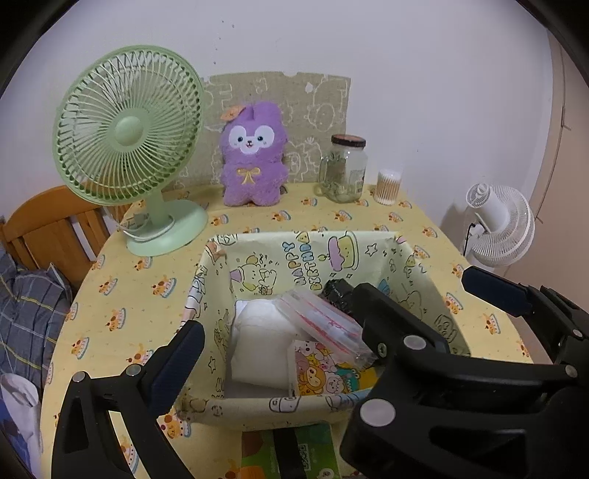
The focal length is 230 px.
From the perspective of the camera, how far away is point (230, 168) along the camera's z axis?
0.41 metres

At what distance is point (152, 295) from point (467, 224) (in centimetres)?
85.3

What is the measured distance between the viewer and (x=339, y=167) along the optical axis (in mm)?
427

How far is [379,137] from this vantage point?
49.4 cm

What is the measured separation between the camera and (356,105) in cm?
43.5

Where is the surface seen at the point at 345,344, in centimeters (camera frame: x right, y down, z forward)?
(3.8, 6.9, 16.8)

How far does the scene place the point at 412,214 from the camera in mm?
458

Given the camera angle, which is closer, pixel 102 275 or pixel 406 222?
pixel 102 275

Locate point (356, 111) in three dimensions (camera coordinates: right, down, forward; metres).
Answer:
(0.141, -0.348, 0.445)

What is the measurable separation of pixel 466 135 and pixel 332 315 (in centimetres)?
73.7

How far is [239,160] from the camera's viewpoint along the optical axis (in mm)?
396

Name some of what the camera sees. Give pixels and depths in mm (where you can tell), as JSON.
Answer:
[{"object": "black bag", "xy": [337, 291], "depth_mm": 208}, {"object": "fabric bin", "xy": [295, 405], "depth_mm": 97}, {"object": "green box", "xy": [291, 457]}]

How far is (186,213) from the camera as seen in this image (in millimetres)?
389

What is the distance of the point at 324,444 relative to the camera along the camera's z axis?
12.5 centimetres

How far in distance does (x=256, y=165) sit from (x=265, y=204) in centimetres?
8.2

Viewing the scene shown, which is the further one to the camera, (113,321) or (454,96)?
(454,96)

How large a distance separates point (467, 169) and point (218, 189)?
791 millimetres

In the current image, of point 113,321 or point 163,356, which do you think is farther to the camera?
point 113,321
